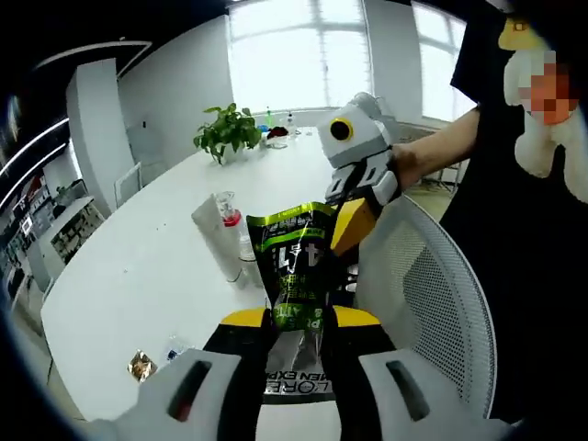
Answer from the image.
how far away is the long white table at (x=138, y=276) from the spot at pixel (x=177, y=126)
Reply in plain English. Between the spot at pixel (x=177, y=126) and the long white table at (x=138, y=276), the distance is 286 cm.
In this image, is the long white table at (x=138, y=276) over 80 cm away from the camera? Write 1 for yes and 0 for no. 0
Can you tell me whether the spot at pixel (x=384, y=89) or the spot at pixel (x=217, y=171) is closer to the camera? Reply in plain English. Out of the spot at pixel (x=384, y=89) and the spot at pixel (x=217, y=171), closest to the camera is the spot at pixel (x=217, y=171).
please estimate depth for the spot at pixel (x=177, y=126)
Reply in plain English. The spot at pixel (x=177, y=126) is at a depth of 230 cm.
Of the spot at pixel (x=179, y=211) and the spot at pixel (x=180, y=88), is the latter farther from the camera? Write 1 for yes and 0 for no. 1
